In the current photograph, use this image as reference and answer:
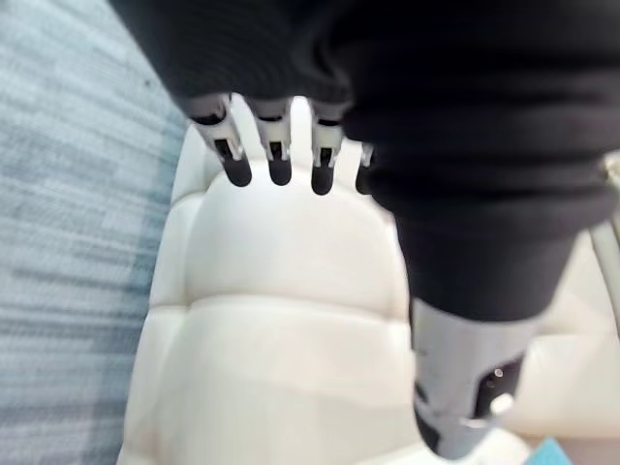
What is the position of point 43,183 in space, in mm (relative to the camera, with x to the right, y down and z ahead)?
(-492, -104, 524)

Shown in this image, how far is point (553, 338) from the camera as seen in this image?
2.106 feet

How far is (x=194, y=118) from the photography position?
0.343 feet

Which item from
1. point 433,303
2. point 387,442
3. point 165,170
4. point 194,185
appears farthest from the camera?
point 165,170

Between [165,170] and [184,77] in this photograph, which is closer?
[184,77]

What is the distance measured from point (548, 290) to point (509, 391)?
3.0cm

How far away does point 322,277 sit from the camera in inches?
15.49

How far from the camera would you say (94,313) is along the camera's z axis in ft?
1.717

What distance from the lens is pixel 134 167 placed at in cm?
64.2

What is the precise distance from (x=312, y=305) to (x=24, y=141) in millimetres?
598

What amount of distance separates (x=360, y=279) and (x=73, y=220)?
534mm

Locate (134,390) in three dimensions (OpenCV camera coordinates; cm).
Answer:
(-26.0, 21.2, 41.6)

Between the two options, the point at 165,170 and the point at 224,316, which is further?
the point at 165,170

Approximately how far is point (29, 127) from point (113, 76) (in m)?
0.221

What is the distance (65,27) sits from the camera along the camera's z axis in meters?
0.614

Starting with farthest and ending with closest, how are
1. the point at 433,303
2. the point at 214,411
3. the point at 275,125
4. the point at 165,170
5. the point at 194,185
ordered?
1. the point at 165,170
2. the point at 194,185
3. the point at 214,411
4. the point at 275,125
5. the point at 433,303

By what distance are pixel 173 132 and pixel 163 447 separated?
671 mm

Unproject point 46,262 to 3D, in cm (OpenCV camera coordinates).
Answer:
(-46.1, 3.5, 49.7)

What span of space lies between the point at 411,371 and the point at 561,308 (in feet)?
1.442

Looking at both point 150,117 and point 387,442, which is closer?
point 387,442

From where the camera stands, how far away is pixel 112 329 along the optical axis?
0.536 metres

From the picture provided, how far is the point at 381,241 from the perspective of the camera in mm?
519

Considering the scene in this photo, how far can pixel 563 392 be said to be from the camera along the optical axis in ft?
1.971
